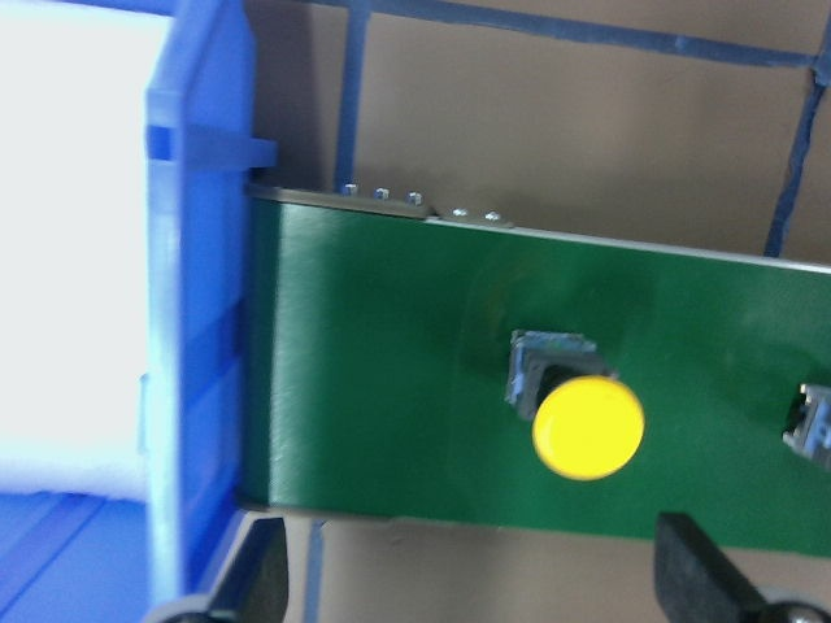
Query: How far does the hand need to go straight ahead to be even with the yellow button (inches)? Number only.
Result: 2
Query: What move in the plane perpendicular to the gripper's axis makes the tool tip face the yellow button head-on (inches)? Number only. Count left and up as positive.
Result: [-2, 0]
